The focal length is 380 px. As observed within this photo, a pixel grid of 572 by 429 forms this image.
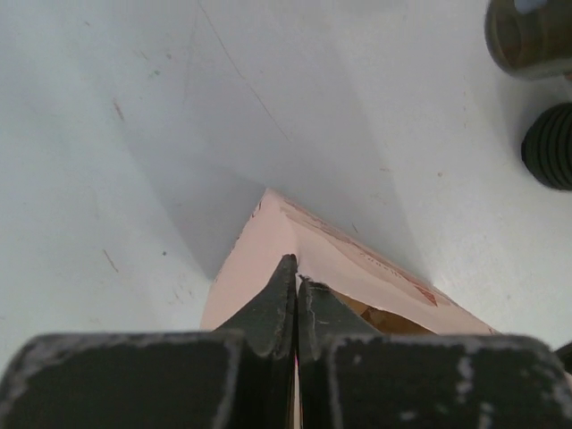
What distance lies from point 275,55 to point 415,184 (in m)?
0.188

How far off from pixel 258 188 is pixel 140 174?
11.1 cm

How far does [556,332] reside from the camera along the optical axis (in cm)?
42.7

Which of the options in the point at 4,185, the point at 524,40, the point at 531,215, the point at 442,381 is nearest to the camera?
the point at 442,381

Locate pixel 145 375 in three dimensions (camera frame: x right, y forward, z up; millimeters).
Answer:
(-11, 32, -13)

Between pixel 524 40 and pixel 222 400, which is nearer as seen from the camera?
pixel 222 400

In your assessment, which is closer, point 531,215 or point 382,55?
point 382,55

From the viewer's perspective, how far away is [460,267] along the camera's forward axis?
406 millimetres

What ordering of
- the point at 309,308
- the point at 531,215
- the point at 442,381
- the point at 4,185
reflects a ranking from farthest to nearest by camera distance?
the point at 531,215 > the point at 4,185 > the point at 309,308 > the point at 442,381

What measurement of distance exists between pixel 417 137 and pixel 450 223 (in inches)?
3.88

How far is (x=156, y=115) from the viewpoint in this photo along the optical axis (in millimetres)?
361

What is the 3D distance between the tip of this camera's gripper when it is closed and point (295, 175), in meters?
0.236

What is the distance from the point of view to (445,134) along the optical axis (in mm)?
387

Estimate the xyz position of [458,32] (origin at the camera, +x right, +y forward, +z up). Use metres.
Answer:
(0.173, 0.375, 0.182)

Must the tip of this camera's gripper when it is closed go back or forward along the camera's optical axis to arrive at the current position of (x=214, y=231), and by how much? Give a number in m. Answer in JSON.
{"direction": "forward", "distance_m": 0.229}

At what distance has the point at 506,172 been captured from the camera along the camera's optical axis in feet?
1.303

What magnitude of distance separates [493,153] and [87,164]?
1.324 feet

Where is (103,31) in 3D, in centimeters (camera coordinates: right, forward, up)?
(-16.3, 34.8, 16.3)

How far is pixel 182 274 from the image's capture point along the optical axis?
1.248 feet

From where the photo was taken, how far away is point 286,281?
0.365ft

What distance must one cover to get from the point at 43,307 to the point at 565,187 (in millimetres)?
513

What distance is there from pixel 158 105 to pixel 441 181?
0.290 metres

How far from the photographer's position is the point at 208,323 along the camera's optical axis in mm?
377

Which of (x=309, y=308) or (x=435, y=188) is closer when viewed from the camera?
(x=309, y=308)

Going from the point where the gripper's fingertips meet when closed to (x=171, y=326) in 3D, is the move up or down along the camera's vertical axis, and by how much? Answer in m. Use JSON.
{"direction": "down", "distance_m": 0.093}

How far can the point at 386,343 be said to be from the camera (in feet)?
0.107

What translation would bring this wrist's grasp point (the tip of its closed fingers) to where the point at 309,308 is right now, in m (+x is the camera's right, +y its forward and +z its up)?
(0.001, -0.059, -0.004)
